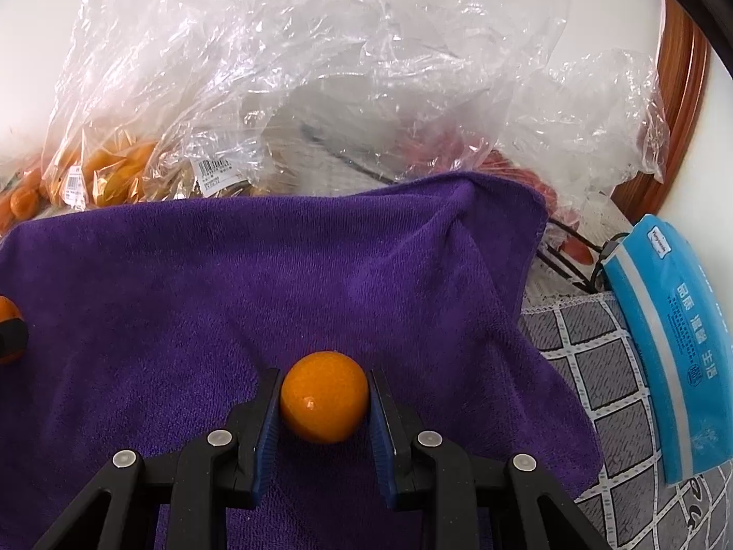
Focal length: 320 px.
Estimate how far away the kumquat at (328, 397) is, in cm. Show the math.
Real size ≈ 2.9 cm
Opposite edges: (280, 397), (368, 397)
Size in the image = 368 - 280 = 88 px
Depth = focal length · real size / size in the image = 320 · 2.9 / 88 = 10.5 cm
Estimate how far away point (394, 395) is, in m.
0.124
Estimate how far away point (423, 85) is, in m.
0.127
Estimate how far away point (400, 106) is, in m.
0.142
